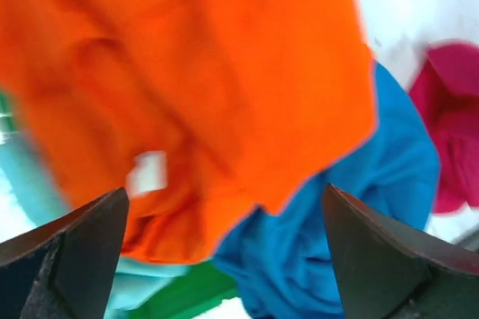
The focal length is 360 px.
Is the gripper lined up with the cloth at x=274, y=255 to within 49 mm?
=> No.
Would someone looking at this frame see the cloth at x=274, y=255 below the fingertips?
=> Yes.
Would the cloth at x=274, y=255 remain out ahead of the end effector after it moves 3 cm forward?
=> No.
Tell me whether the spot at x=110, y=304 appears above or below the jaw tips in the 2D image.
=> Below.
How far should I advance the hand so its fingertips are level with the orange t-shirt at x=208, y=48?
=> ~56 mm.
